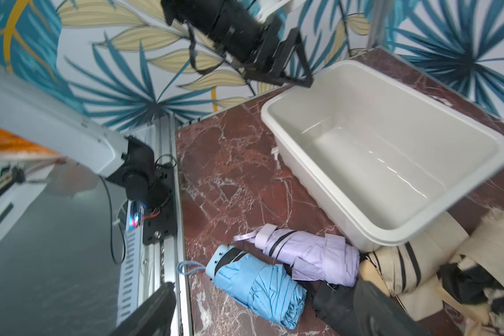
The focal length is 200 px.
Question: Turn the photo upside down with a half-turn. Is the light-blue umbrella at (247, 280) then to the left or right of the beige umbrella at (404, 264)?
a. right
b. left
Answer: a

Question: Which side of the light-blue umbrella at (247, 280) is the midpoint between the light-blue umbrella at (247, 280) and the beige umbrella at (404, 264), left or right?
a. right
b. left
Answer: a

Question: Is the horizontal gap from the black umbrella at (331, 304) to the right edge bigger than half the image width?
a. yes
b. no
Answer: b

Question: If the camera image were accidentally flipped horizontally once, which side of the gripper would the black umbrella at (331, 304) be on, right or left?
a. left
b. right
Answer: a

